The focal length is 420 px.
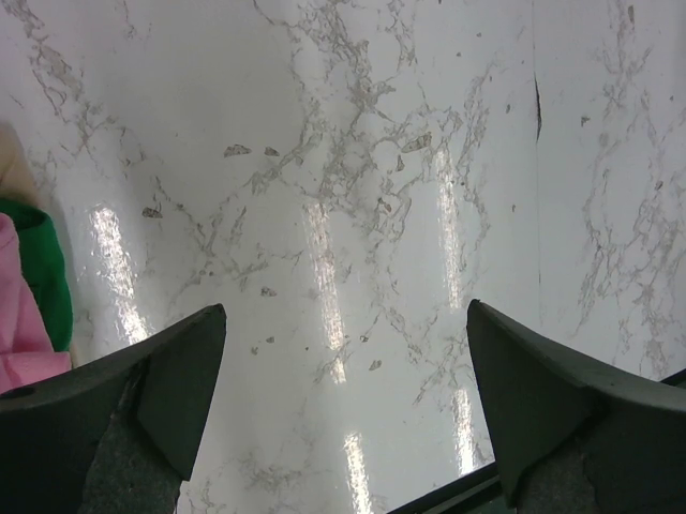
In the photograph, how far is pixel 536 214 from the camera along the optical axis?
1.172ft

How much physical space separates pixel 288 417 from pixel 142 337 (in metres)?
0.116

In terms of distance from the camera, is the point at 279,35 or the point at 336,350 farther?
the point at 336,350

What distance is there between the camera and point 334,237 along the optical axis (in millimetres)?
289

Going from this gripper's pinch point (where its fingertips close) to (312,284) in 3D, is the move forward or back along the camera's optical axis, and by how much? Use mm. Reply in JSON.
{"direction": "forward", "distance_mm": 140}

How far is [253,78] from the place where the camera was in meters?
0.250

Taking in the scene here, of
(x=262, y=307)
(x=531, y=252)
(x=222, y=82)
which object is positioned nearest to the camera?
(x=222, y=82)

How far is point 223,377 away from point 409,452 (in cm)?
17.5

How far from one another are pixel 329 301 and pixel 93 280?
0.477 feet

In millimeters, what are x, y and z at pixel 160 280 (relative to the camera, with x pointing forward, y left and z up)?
(251, 113, -13)

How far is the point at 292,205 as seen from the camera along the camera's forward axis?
274 millimetres

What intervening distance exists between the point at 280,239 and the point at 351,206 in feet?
0.177

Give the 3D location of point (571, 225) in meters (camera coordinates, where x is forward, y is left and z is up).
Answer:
(0.377, -0.201, 0.030)

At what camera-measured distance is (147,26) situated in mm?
225

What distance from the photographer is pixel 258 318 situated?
279mm

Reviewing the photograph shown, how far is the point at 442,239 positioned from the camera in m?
0.324

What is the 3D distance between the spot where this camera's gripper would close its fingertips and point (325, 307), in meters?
0.149

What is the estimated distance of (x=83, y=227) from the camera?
0.754 ft

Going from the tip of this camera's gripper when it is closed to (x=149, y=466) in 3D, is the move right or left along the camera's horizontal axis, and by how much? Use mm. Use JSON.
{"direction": "left", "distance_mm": 42}

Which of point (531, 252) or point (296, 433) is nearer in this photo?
point (296, 433)

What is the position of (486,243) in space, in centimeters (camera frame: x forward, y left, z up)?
(34.1, -11.1, 1.2)

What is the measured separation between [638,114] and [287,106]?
33.2cm

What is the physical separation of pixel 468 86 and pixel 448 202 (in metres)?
0.087

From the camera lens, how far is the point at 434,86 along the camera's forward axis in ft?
0.978

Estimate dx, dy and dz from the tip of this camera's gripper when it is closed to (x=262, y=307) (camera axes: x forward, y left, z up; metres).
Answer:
(0.129, 0.056, -0.014)

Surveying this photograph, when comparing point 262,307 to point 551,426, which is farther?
point 262,307

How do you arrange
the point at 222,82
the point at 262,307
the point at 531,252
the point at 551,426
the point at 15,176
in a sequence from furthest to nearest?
the point at 531,252 > the point at 262,307 > the point at 222,82 > the point at 15,176 > the point at 551,426
